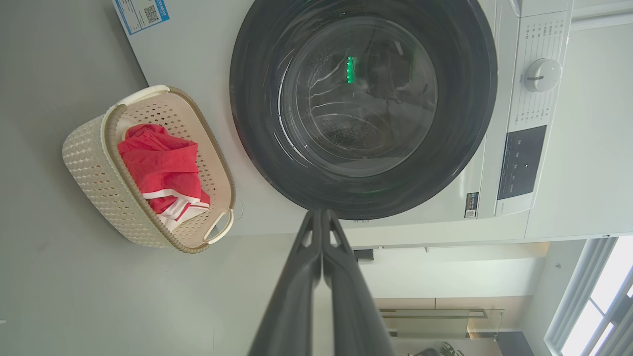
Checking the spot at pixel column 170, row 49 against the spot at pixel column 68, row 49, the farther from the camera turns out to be the spot at pixel column 170, row 49.
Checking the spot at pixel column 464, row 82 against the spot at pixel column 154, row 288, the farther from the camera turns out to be the spot at pixel column 154, row 288.
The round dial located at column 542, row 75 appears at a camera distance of 41.3 centimeters.
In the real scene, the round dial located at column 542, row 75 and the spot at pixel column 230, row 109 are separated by 59.1 centimeters, point to point.
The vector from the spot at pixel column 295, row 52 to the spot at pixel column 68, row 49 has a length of 37.6 centimeters.
